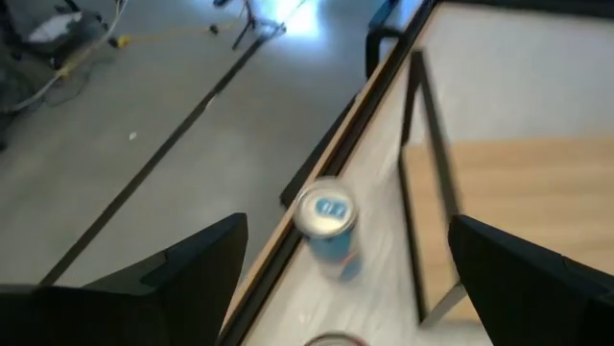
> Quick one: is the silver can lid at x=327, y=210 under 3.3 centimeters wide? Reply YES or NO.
NO
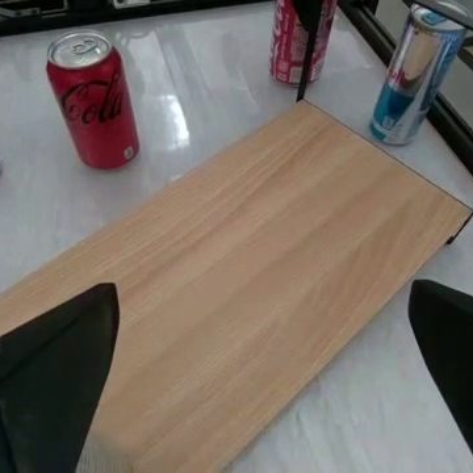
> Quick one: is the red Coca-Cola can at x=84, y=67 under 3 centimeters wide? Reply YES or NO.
NO
